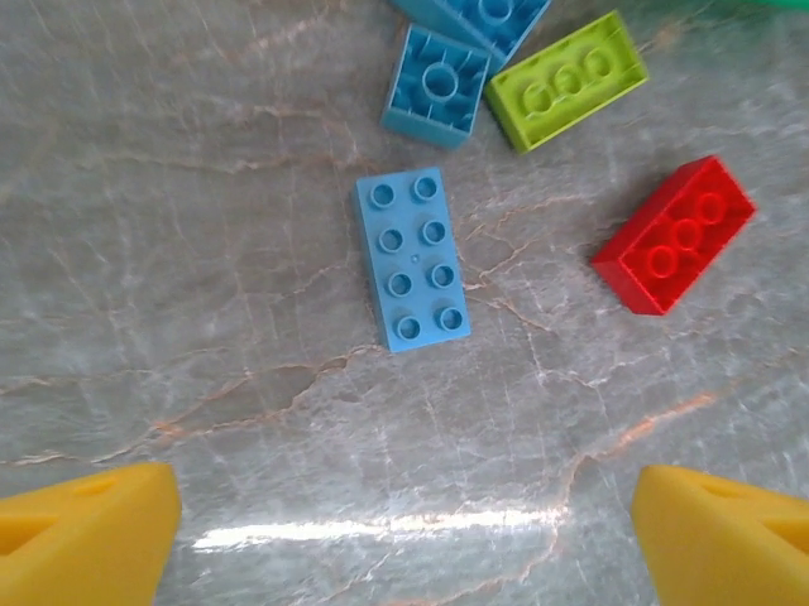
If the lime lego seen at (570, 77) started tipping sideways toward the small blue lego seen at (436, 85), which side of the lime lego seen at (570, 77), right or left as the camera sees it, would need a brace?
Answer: left
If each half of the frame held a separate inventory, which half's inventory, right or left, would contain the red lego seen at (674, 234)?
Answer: right
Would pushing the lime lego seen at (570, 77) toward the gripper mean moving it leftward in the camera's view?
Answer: yes
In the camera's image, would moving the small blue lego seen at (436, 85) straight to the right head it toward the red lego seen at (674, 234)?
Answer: yes
